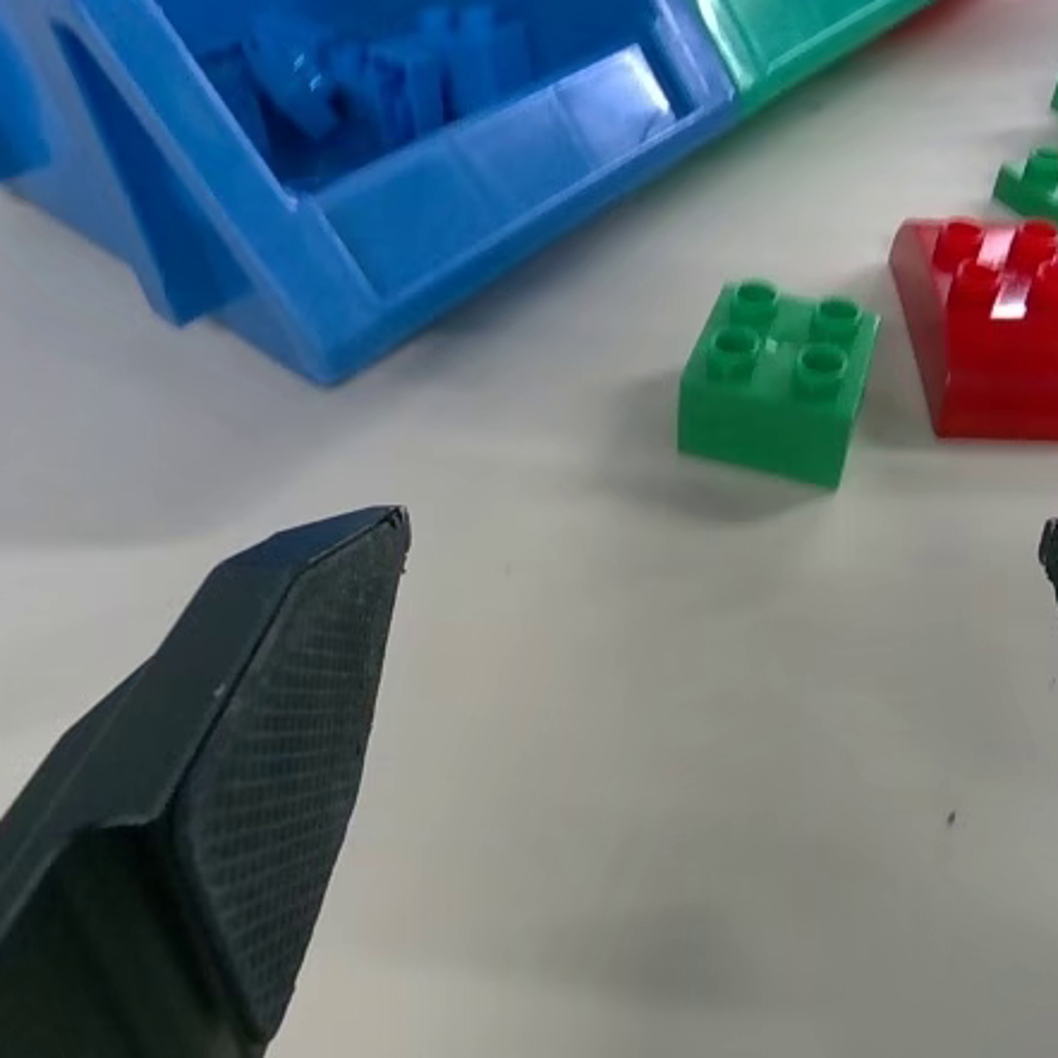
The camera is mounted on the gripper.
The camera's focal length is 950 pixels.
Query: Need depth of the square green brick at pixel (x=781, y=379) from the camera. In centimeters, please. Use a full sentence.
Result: Seen from the camera, the square green brick at pixel (x=781, y=379) lies at a depth of 16.6 cm.
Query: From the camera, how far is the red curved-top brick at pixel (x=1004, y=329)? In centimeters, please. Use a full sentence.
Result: From the viewpoint of this photo, the red curved-top brick at pixel (x=1004, y=329) is 17.6 cm away.
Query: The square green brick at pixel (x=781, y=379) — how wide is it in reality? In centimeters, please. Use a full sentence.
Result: The estimated width of the square green brick at pixel (x=781, y=379) is 3.1 cm.
